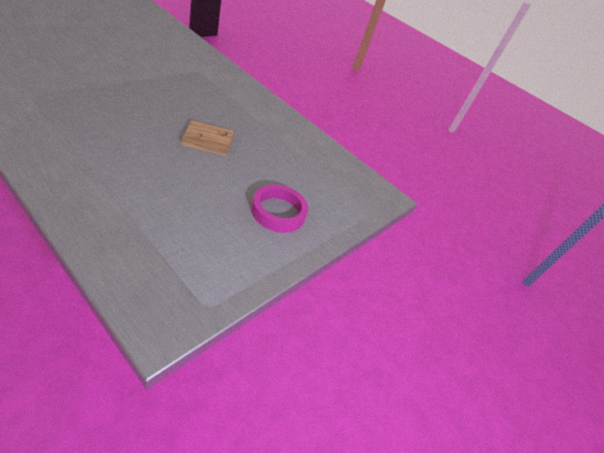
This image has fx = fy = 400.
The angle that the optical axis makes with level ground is 43°.
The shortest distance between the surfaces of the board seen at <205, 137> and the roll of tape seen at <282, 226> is 13 cm.
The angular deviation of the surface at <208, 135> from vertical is 90°.
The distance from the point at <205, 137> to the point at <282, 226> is 27 cm.
